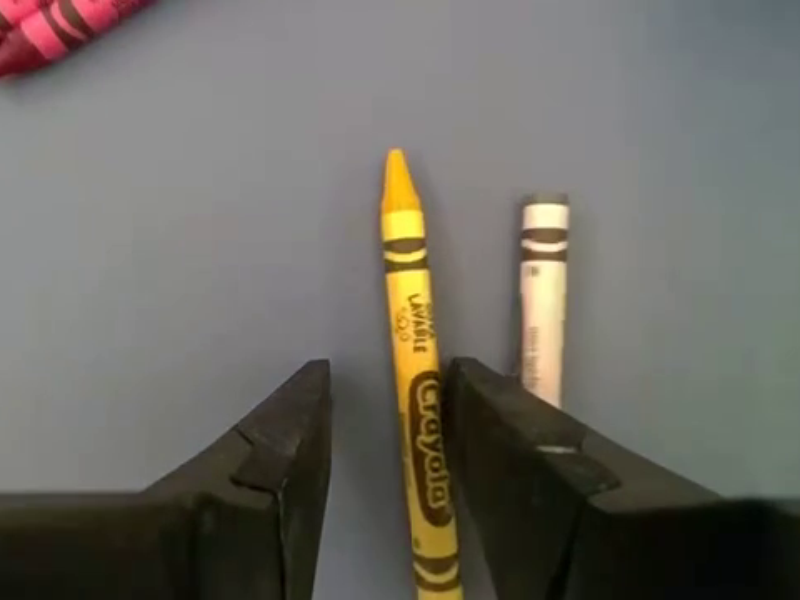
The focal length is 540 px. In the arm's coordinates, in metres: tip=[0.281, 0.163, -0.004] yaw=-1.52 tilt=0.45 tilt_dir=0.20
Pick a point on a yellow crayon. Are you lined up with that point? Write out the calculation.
Yellow crayon: at (410, 392)
Where the gripper would land: (393, 389)
Gap right in the picture ≈ 0.003 m
Gap up in the picture ≈ 0.000 m
Picture right, in the arm's axes = (cos(yaw), sin(yaw)) = (cos(-1.52), sin(-1.52)) = (0.051, -0.999)
Picture up, in the arm's axes = (-sin(yaw), cos(yaw)) = (0.999, 0.051)
Move = gap right × picture right + gap up × picture up = 0.003 × (0.051, -0.999) + 0.000 × (0.999, 0.051) = (0.000, -0.003) m
New position = tip + move = (0.281, 0.163) + (0.000, -0.003) = (0.281, 0.160) m
Length of the move = √(0.000² + (-0.003)²) = 0.003 m
Lined up (within 0.02 m)? 0.003 < 0.02, so yes
